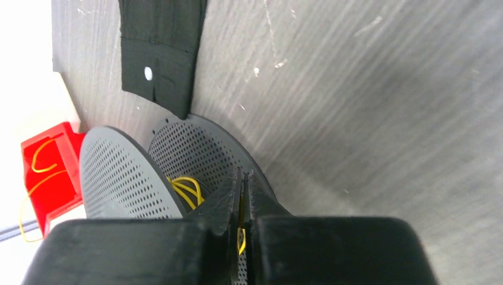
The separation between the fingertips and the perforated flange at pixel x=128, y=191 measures 8 cm.
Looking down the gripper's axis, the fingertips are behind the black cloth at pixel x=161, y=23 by 12 cm.
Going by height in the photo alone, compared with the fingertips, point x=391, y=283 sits lower.
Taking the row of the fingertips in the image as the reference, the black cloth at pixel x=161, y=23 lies above it.
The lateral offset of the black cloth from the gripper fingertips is 7 cm left.
